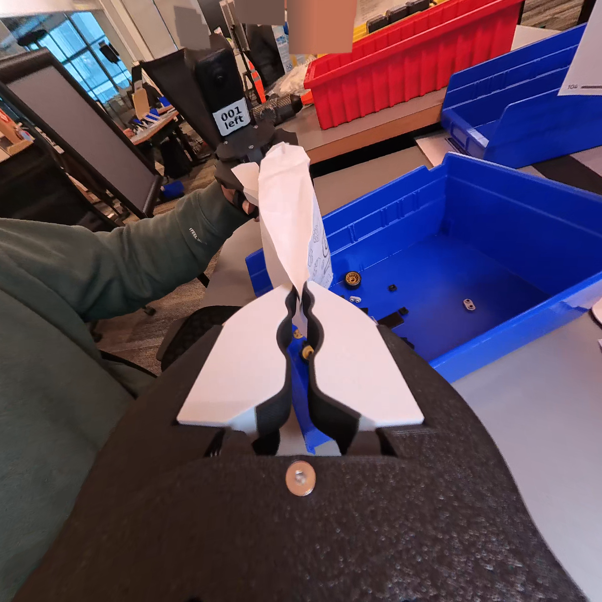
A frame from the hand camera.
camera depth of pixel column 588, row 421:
194 millimeters.
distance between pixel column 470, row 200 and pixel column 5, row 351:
528 millimeters.
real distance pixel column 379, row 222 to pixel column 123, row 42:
7330 millimeters.
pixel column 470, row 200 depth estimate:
302 millimeters.
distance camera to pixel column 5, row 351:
253 millimeters.
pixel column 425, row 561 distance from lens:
40 millimeters.
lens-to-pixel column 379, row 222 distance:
329 millimeters.
